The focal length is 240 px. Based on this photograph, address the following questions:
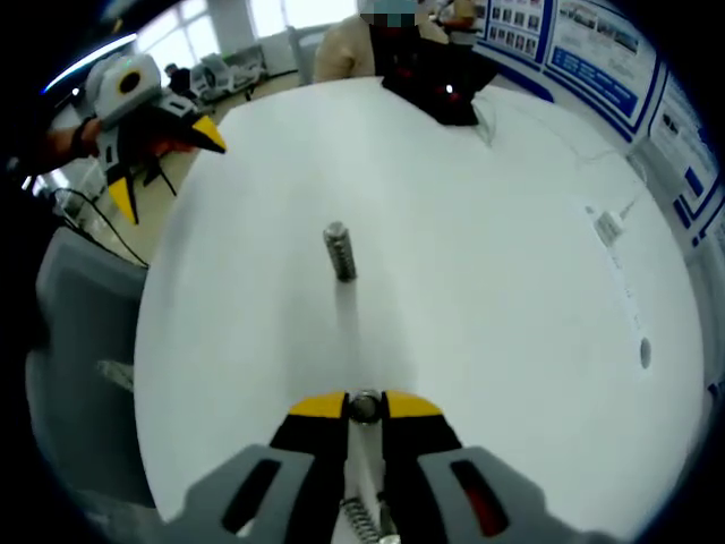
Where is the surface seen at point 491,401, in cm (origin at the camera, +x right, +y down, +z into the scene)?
(8.9, 8.6, 13.7)

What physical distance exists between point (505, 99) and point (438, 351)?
0.613 metres

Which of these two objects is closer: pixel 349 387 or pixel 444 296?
pixel 349 387

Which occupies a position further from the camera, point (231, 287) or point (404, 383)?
point (231, 287)

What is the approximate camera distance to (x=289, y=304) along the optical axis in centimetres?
17.7

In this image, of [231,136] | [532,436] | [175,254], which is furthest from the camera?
[231,136]

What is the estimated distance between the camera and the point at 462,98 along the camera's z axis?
0.249 m

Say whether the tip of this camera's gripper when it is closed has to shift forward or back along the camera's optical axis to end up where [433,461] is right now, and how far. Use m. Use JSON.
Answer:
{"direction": "back", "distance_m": 0.074}

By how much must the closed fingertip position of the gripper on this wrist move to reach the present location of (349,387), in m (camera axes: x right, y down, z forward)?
(-0.015, 0.010, 0.023)

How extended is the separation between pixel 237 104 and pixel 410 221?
370.7cm

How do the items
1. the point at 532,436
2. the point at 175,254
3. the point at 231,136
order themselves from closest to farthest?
the point at 532,436
the point at 175,254
the point at 231,136

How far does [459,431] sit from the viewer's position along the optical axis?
13.0 cm

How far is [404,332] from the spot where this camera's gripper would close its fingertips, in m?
0.051

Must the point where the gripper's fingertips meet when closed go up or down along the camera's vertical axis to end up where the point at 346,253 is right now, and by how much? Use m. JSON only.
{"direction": "up", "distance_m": 0.079}

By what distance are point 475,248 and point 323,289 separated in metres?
0.133

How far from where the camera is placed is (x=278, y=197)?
0.757 ft

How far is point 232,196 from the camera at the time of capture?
0.240 m

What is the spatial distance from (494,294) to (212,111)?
416.2cm

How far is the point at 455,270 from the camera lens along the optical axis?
18.3 centimetres

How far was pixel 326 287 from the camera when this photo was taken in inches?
7.17

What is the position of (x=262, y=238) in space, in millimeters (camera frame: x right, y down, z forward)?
(-98, -40, 207)

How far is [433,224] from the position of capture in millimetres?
204

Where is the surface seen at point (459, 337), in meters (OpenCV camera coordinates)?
(0.067, 0.041, 0.160)

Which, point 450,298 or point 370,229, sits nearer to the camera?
point 450,298

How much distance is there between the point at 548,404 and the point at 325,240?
0.209 m

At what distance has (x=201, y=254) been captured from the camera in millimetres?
205

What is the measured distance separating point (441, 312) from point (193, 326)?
213 mm
